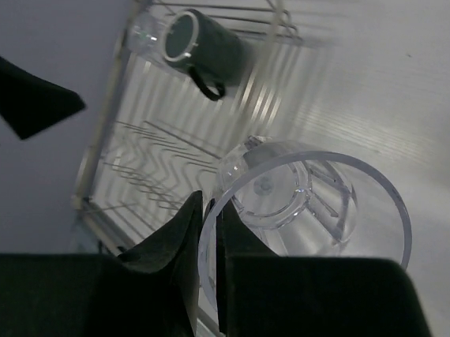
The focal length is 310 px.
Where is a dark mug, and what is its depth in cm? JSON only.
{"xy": [204, 50], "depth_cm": 41.7}
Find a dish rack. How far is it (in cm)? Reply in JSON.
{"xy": [162, 138], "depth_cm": 59.9}
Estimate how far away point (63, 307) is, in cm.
3.0
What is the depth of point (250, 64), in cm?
48.2
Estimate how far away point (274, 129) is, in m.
0.443
